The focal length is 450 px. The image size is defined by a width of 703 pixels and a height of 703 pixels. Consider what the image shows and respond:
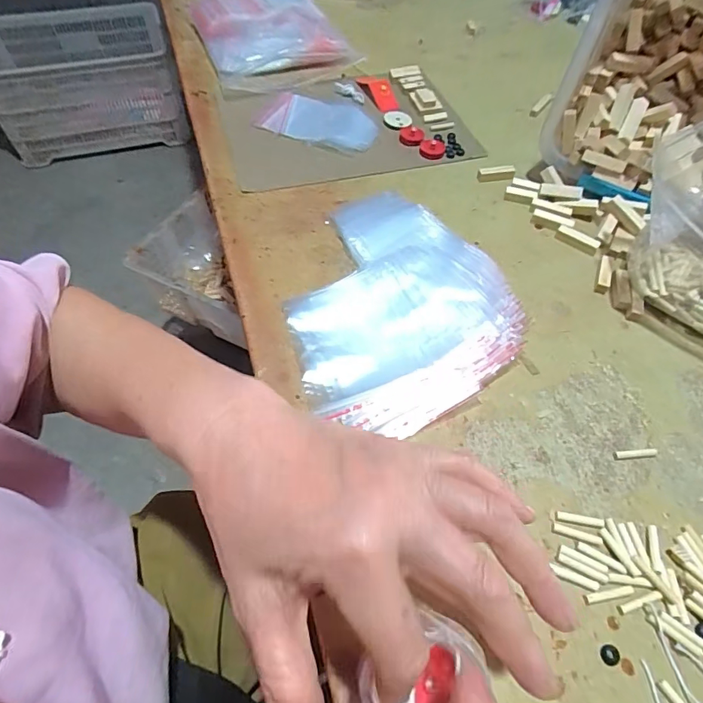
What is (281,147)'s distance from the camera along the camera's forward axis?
53.2 centimetres

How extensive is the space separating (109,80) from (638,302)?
73.33 inches

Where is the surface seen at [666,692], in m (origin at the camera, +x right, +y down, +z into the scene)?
(0.171, 0.185, 0.245)

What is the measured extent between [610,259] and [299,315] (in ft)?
0.98

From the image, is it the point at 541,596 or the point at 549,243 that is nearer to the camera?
the point at 541,596

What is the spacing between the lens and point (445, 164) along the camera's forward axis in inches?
20.37

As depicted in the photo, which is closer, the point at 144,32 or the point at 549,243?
the point at 549,243

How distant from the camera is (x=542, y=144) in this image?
48.9 cm

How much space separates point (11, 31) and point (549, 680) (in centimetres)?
251.8

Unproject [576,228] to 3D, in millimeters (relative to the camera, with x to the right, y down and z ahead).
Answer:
(224, -123, 449)

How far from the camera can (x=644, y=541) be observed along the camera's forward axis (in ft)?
0.94

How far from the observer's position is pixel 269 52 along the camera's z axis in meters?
0.61

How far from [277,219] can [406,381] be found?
9.05 inches

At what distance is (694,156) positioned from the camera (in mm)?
417

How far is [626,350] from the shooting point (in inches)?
14.73

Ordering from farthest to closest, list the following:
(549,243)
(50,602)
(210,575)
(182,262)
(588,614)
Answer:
(182,262), (549,243), (210,575), (588,614), (50,602)

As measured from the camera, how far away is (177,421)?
0.679ft

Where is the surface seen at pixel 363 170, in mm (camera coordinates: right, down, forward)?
(14, -204, 507)

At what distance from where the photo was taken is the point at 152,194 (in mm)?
1645

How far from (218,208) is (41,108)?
5.213ft

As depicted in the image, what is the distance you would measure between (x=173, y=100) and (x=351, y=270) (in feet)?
5.27

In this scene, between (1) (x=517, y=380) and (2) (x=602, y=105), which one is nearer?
(1) (x=517, y=380)

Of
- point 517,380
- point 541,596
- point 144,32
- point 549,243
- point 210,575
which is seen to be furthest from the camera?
point 144,32
